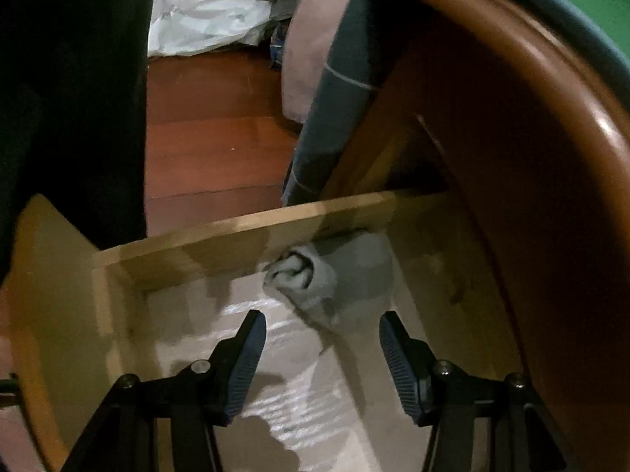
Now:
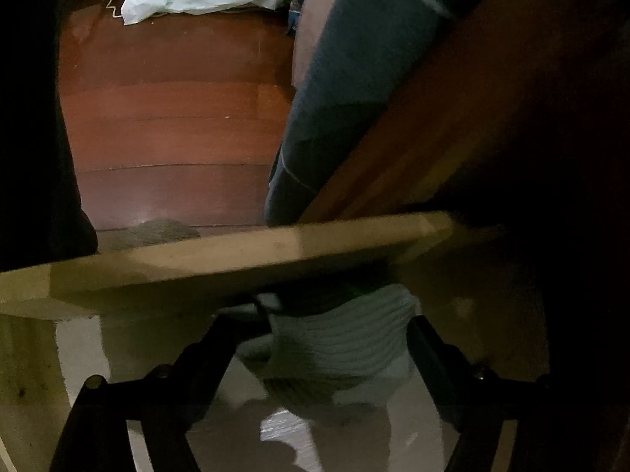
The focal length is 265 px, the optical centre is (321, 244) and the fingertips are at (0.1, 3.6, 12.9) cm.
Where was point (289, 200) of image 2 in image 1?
[300, 201]
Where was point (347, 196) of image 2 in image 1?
[337, 190]
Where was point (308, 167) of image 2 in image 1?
[312, 178]
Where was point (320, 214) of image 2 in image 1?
[328, 198]
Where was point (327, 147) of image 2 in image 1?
[325, 162]
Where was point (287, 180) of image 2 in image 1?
[298, 190]
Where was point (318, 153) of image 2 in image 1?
[317, 169]
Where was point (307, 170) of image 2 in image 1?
[312, 181]
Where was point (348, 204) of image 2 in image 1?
[341, 196]
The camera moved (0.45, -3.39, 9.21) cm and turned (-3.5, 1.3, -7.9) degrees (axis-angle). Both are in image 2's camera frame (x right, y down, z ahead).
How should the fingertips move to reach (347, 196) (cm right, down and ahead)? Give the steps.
Match in image 1: (337, 190)
Lens distortion: too large to triangulate
Depth by eye ≈ 14.9 cm
Right of the camera = (x - centre x) * depth / focal length = (347 - 321) * 14.9 / 265 = 1.5 cm
Down from the camera = (y - centre y) * depth / focal length = (196 - 244) * 14.9 / 265 = -2.7 cm
From the fingertips = (right, down, depth) - fingertips = (1.5, -2.7, 14.9) - (0.1, 3.6, 12.9) = (1.4, -6.3, 2.0) cm
Is that point where the fingertips would close? no
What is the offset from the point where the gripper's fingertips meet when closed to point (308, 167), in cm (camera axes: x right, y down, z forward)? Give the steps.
Match in image 1: (312, 178)
Lens distortion: small
Without the rotation = (312, 178) rotated by (3.5, -1.3, 7.9) degrees = (316, 159)
Parallax in x = 316 - 308 = 8 px, too small to triangulate
Depth by eye ≈ 17.0 cm
Right of the camera ≈ -0.8 cm
Down from the camera ≈ -5.1 cm
From the fingertips = (right, down, depth) - fingertips = (-0.8, -5.1, 17.0) - (0.1, 3.6, 12.9) = (-0.9, -8.7, 4.1) cm
Is that point where the fingertips would close? no
